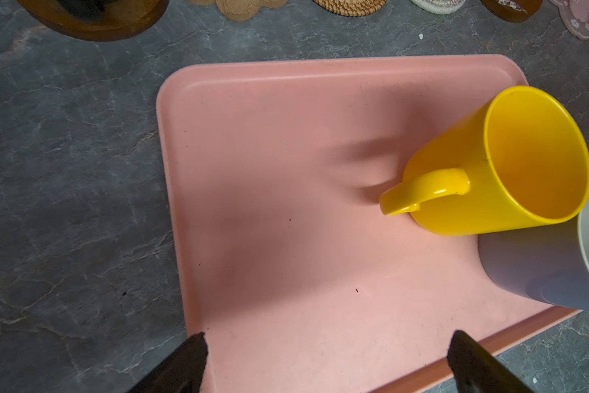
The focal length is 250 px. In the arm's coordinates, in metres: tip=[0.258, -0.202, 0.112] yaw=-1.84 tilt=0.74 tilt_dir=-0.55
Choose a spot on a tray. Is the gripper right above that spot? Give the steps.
Tray: at (329, 297)
Going straight down, the gripper lands at: (293, 308)
Error right in the picture ≈ 0.028 m
Error up in the picture ≈ 0.007 m
Picture right, in the arm's axes = (cos(yaw), sin(yaw)) = (cos(-1.84), sin(-1.84)) = (-0.266, -0.964)
Picture up, in the arm's axes = (-sin(yaw), cos(yaw)) = (0.964, -0.266)
Move = error right × picture right + error up × picture up = 0.028 × (-0.266, -0.964) + 0.007 × (0.964, -0.266) = (-0.001, -0.029) m
Target = tip + move = (0.258, -0.202) + (-0.001, -0.029) = (0.257, -0.231) m
Distance to move = √((-0.001)² + (-0.029)²) = 0.029 m
Lined up (within 0.02 m)? 0.029 ≥ 0.02, so no
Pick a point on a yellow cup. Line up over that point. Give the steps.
Yellow cup: at (468, 182)
Going straight down, the gripper lands at: (293, 308)
Error right in the picture ≈ 0.094 m
Error up in the picture ≈ 0.074 m
Picture right, in the arm's axes = (cos(yaw), sin(yaw)) = (cos(-1.84), sin(-1.84)) = (-0.266, -0.964)
Picture up, in the arm's axes = (-sin(yaw), cos(yaw)) = (0.964, -0.266)
Move = error right × picture right + error up × picture up = 0.094 × (-0.266, -0.964) + 0.074 × (0.964, -0.266) = (0.046, -0.110) m
Target = tip + move = (0.258, -0.202) + (0.046, -0.110) = (0.304, -0.312) m
Distance to move = √(0.046² + (-0.110)²) = 0.119 m
Lined up to begin with (within 0.02 m)? 0.119 ≥ 0.02, so no
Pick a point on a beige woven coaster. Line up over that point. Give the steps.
Beige woven coaster: at (341, 1)
Going straight down, the gripper lands at: (293, 308)
Error right in the picture ≈ 0.042 m
Error up in the picture ≈ 0.277 m
Picture right, in the arm's axes = (cos(yaw), sin(yaw)) = (cos(-1.84), sin(-1.84)) = (-0.266, -0.964)
Picture up, in the arm's axes = (-sin(yaw), cos(yaw)) = (0.964, -0.266)
Move = error right × picture right + error up × picture up = 0.042 × (-0.266, -0.964) + 0.277 × (0.964, -0.266) = (0.256, -0.114) m
Target = tip + move = (0.258, -0.202) + (0.256, -0.114) = (0.514, -0.316) m
Distance to move = √(0.256² + (-0.114)²) = 0.280 m
Lined up to begin with (within 0.02 m)? 0.280 ≥ 0.02, so no
